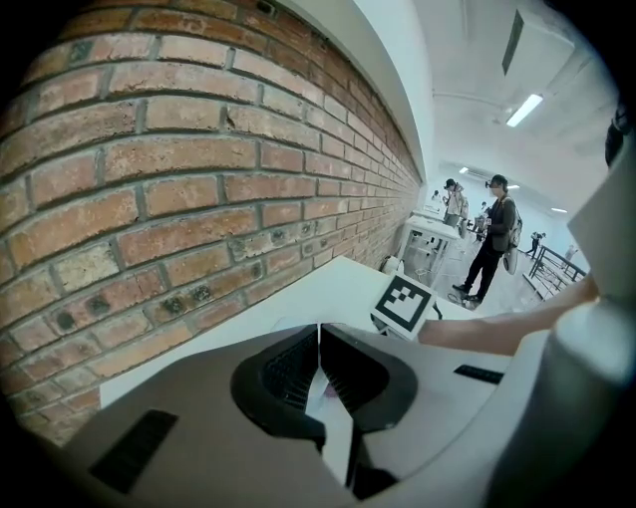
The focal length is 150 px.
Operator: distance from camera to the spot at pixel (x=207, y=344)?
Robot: Looks like 23.6 cm.
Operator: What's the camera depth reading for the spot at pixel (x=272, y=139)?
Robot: It's about 24.3 cm away.
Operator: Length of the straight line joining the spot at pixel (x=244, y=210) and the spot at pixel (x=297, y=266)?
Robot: About 22.4 cm.
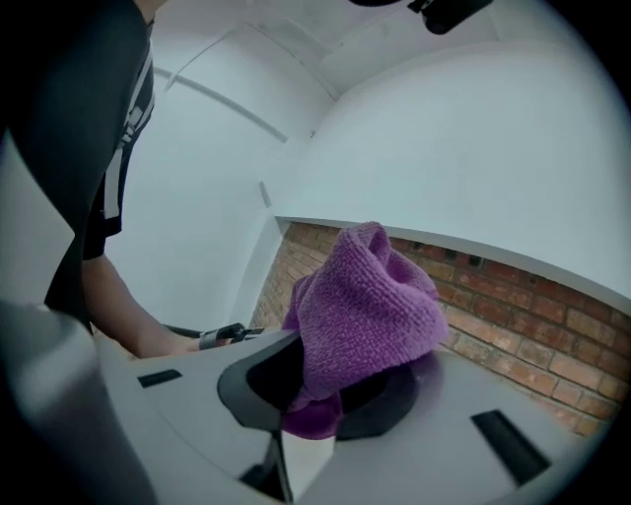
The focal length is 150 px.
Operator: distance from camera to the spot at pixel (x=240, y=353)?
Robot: Looks like 6.3 cm.
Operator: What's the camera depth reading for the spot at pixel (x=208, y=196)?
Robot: It's about 94.2 cm away.
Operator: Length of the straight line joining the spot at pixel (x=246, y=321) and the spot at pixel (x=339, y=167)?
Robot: About 143.4 cm.
